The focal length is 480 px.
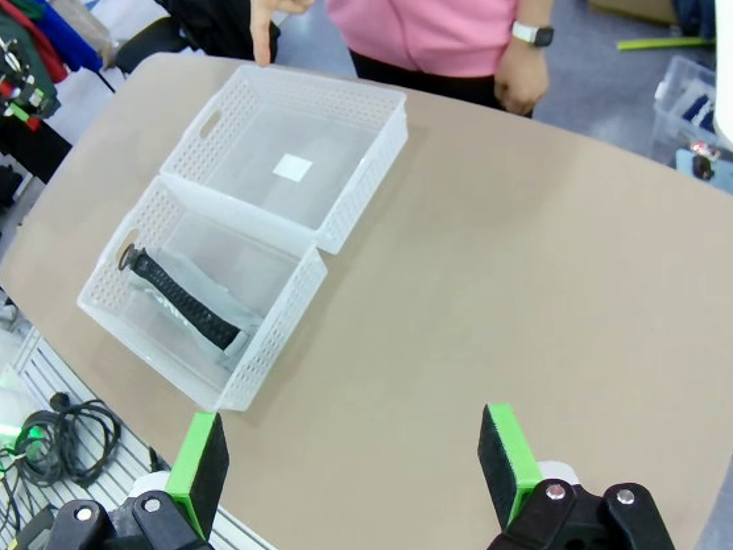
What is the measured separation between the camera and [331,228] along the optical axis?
0.53 metres

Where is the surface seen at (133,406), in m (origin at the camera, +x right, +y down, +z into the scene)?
(-0.307, 0.174, 0.566)

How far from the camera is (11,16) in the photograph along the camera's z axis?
1194 millimetres

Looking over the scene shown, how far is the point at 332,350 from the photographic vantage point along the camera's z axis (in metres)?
0.53

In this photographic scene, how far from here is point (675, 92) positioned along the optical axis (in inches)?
58.97

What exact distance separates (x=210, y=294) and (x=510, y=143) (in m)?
0.43

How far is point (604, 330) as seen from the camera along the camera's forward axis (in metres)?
0.46

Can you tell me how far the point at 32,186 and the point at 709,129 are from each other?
3.60 m

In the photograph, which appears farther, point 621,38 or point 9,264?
point 621,38

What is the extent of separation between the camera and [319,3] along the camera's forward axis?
2399mm

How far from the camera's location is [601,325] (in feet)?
1.51

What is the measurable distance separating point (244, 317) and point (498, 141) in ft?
1.27

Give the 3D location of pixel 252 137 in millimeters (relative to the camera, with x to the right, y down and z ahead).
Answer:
(-174, -211, 702)

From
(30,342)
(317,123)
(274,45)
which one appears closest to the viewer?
(317,123)

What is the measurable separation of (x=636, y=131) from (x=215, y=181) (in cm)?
156.5

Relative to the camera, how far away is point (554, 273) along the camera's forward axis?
495mm

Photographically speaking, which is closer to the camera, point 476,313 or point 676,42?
point 476,313

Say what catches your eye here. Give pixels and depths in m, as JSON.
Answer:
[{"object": "pouch", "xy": [185, 298], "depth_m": 0.498}]
